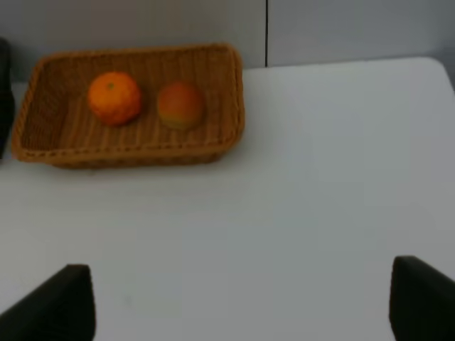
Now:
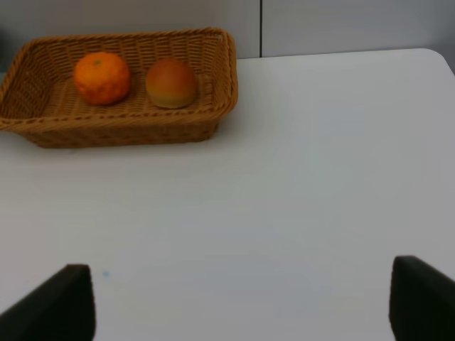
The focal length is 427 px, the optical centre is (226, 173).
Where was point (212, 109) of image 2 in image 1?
[220, 141]
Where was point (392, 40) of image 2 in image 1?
[395, 50]
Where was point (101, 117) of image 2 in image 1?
[118, 149]
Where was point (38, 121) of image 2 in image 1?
[60, 153]
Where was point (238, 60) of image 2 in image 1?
[244, 72]
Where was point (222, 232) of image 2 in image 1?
[231, 258]
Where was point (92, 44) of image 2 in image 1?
[103, 62]
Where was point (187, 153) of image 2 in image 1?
[197, 174]
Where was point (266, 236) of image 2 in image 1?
[271, 262]
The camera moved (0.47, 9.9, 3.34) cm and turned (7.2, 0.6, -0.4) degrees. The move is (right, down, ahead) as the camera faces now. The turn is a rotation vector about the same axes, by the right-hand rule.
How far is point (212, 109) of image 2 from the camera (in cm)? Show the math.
Same point in image 1: (220, 141)
Lens distortion: small
Corrected for the turn = (220, 141) rotated by (-7.2, -0.6, 0.4) degrees = (216, 195)
Disparity in y = 195 - 109 = 86 px
Pixels from centre = 195 - 173 = 22 px
Depth = (focal length * move down - pixels from centre * move ahead) / disparity = (427 * 9.9 - 22 * 3.34) / 86 = (4227.3 - 73.48) / 86 = 4153.82 / 86 = 48.3 cm
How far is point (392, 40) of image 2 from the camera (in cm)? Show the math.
Same point in image 1: (395, 50)
Lens distortion: small
Corrected for the turn = (395, 50) rotated by (-7.2, -0.6, 0.4) degrees = (386, 108)
Disparity in y = 108 - 40 = 68 px
Pixels from centre = 108 - 173 = -65 px
Depth = (focal length * move down - pixels from centre * move ahead) / disparity = (427 * 9.9 - (-65) * 3.34) / 68 = (4227.3 - (-217.1)) / 68 = 4444.4 / 68 = 65.4 cm
